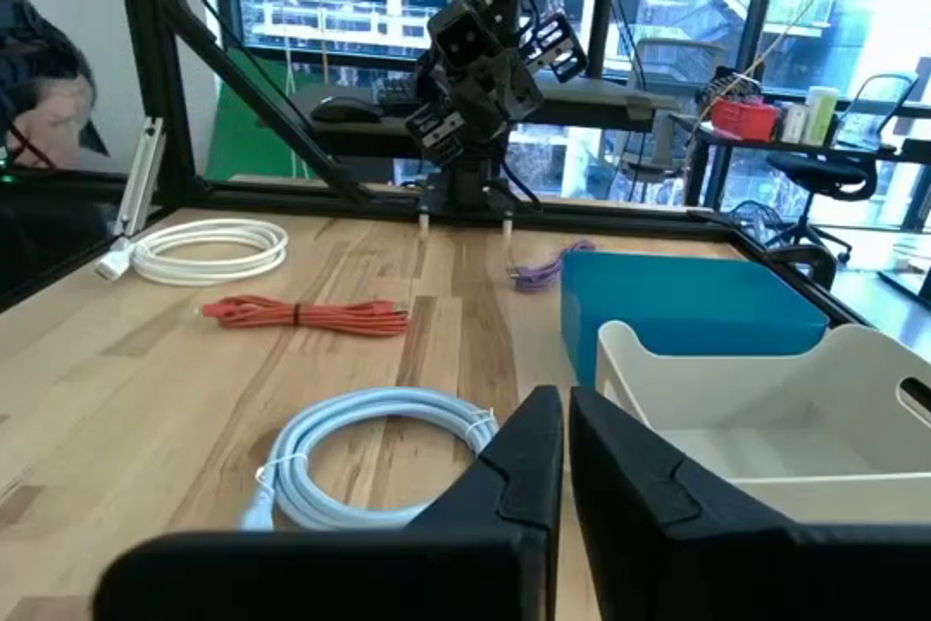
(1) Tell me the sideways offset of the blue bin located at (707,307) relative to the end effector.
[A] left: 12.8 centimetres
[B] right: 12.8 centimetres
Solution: B
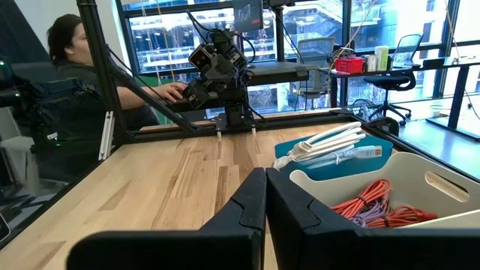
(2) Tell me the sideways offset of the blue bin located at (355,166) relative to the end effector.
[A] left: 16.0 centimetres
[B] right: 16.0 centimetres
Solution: B
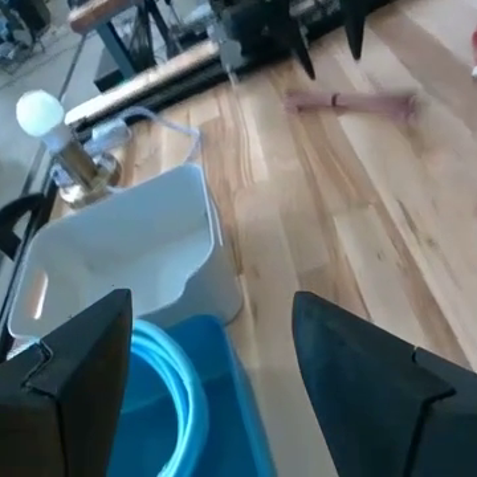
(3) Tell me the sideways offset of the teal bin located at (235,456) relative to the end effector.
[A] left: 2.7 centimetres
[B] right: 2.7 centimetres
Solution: B
